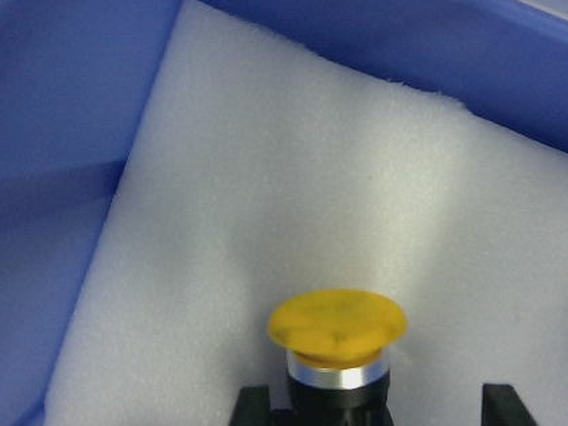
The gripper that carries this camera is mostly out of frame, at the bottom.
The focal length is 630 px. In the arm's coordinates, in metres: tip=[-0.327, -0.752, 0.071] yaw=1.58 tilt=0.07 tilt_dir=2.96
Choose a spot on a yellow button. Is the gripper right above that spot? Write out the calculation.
Yellow button: pixel (335, 331)
Where the gripper would land: (371, 403)
Offset right in the picture ≈ -0.009 m
Offset up in the picture ≈ 0.020 m
Picture right, in the arm's axes = (cos(yaw), sin(yaw)) = (cos(1.58), sin(1.58)) = (-0.009, 1.000)
Picture up, in the arm's axes = (-sin(yaw), cos(yaw)) = (-1.000, -0.009)
Move = offset right × picture right + offset up × picture up = -0.009 × (-0.009, 1.000) + 0.020 × (-1.000, -0.009) = (-0.020, -0.009) m
Goal = tip + move = (-0.327, -0.752) + (-0.020, -0.009) = (-0.347, -0.761) m
Length of the move = √((-0.020)² + (-0.009)²) = 0.022 m
Lined up (within 0.02 m)? 0.022 ≥ 0.02, so no
